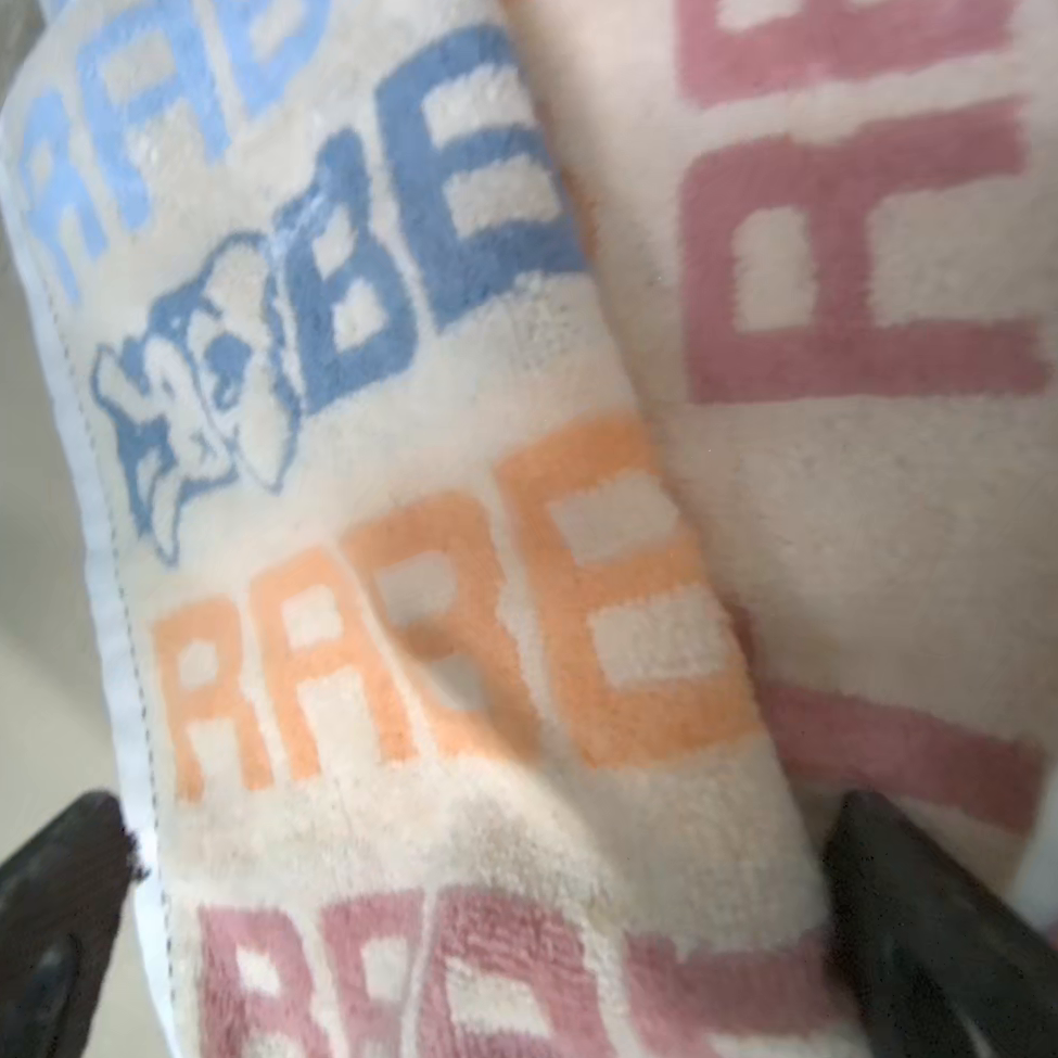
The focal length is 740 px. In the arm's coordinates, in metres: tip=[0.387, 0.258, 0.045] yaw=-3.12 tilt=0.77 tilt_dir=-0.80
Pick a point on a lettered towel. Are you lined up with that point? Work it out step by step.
Lettered towel: at (460, 808)
Where the gripper would land if it went straight down: (525, 806)
Offset right in the picture: about -0.012 m
Offset up in the picture: about -0.003 m
Picture right, in the arm's axes = (cos(yaw), sin(yaw)) = (cos(-3.12), sin(-3.12)) = (-1.000, -0.022)
Picture up, in the arm's axes = (-sin(yaw), cos(yaw)) = (0.022, -1.000)
Move = offset right * picture right + offset up * picture up = -0.012 * (-1.000, -0.022) + (-0.003) * (0.022, -1.000) = (0.012, 0.003) m
New position = tip + move = (0.387, 0.258) + (0.012, 0.003) = (0.399, 0.261) m
Length of the move = sqrt(0.012^2 + 0.003^2) = 0.012 m
Lined up (within 0.02 m)? 0.012 < 0.02, so yes
